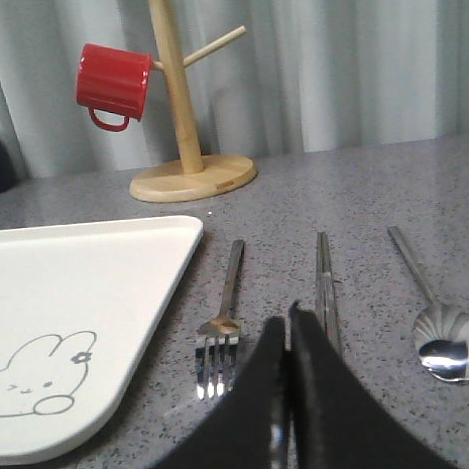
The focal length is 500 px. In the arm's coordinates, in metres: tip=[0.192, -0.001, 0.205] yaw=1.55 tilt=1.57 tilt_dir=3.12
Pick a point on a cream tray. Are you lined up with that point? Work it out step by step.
Cream tray: pixel (95, 278)
Where the gripper would land if lowered vertically: below the picture
Error right in the picture ≈ -0.161 m
Error up in the picture ≈ 0.242 m
Picture right, in the arm's axes = (cos(yaw), sin(yaw)) = (cos(1.55), sin(1.55)) = (0.021, 1.000)
Picture up, in the arm's axes = (-sin(yaw), cos(yaw)) = (-1.000, 0.021)
Move = error right * picture right + error up * picture up = -0.161 * (0.021, 1.000) + 0.242 * (-1.000, 0.021) = (-0.245, -0.156) m
New position = tip + move = (0.192, -0.001) + (-0.245, -0.156) = (-0.053, -0.157) m
Length of the move = sqrt((-0.245)^2 + (-0.156)^2) = 0.290 m
Lined up (within 0.02 m)? 0.290 >= 0.02, so no
